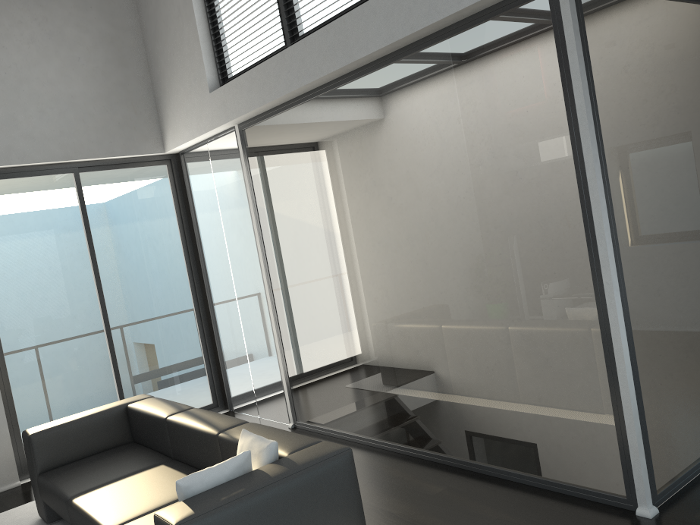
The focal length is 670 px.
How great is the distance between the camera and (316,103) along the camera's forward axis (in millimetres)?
4898

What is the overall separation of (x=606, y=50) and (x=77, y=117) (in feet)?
15.6

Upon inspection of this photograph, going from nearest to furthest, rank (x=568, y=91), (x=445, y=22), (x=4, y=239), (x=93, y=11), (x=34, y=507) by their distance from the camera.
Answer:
(x=568, y=91)
(x=445, y=22)
(x=34, y=507)
(x=4, y=239)
(x=93, y=11)

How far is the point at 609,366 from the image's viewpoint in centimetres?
338

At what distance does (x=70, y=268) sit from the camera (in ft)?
20.4

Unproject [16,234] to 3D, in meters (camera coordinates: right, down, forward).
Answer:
(-2.94, -0.25, 5.96)

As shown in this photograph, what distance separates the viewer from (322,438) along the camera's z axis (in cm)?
553

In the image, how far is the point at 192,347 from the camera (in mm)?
6905

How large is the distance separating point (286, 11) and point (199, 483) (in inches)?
136

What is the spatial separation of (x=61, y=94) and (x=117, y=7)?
1.07 metres

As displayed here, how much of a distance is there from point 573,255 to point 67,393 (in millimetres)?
4747

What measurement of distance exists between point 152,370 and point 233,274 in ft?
4.23

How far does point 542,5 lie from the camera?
3322mm

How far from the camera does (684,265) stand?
147 inches

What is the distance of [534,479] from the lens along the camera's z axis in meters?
3.90

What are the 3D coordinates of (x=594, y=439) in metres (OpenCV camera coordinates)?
(1.29, 0.93, 3.53)

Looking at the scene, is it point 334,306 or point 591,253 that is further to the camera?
point 334,306

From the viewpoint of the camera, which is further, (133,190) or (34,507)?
(133,190)

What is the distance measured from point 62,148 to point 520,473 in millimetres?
4792

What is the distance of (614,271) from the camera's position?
130 inches

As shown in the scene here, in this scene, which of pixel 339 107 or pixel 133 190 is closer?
pixel 339 107

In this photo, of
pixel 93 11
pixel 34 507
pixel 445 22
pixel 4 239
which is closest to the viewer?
pixel 445 22

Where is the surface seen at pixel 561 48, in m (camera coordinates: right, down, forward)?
(1.04, -1.05, 3.28)
